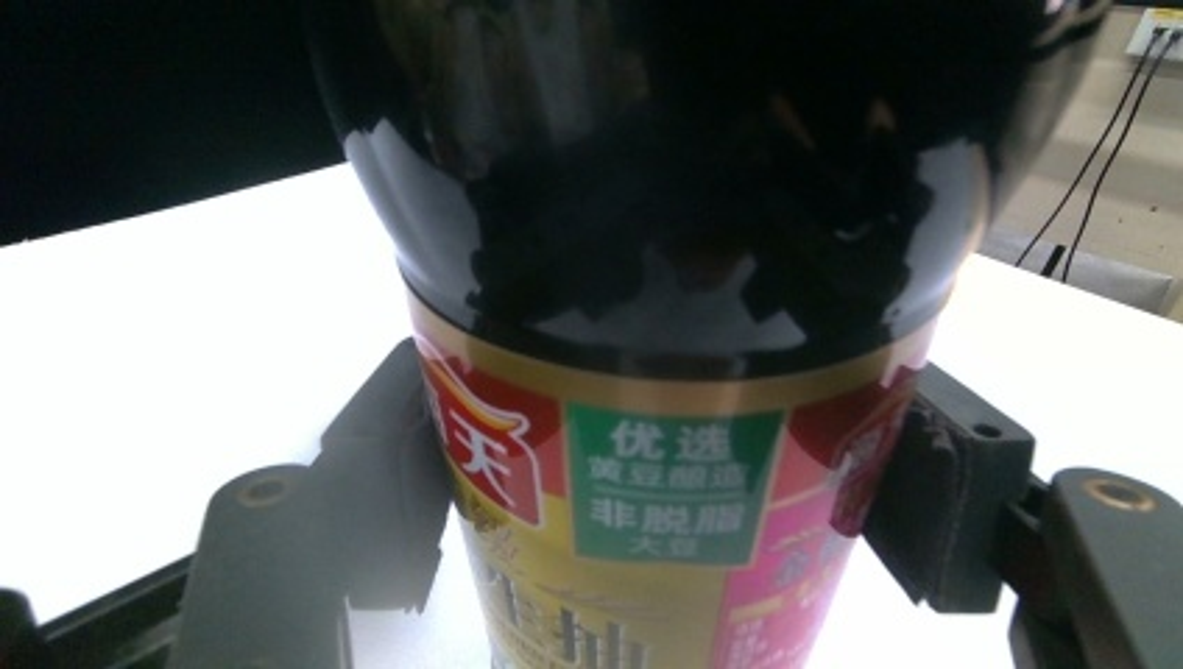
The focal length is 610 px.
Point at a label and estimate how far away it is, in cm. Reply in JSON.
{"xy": [662, 497], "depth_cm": 4.6}
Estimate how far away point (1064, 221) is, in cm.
113.9
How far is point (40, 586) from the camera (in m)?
0.177
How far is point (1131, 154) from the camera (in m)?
1.050
